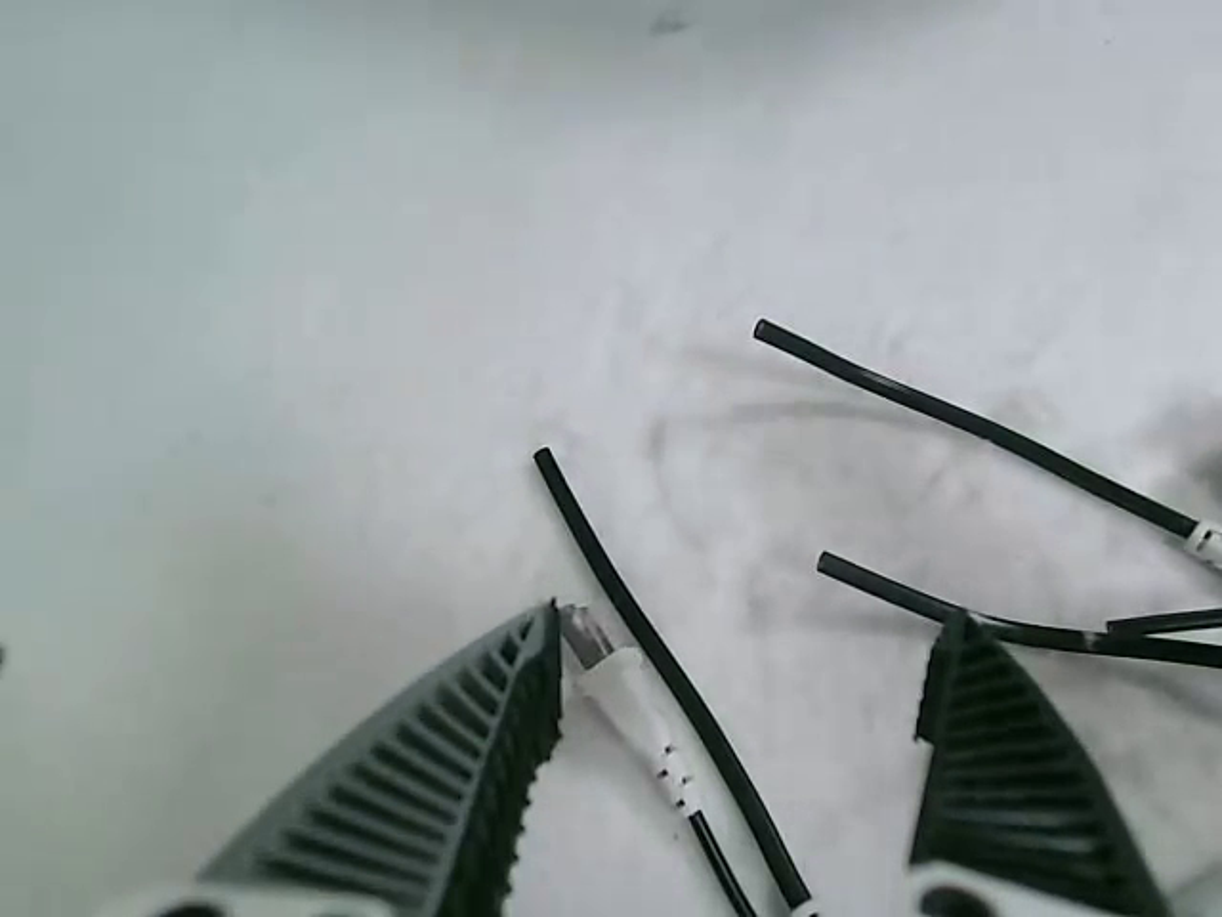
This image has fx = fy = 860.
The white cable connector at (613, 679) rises 0.02 m from the table.
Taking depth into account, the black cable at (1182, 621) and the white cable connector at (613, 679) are 0.13 m apart.
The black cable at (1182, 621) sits 0.20 m from the camera.
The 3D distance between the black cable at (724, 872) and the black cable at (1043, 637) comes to 0.09 m.
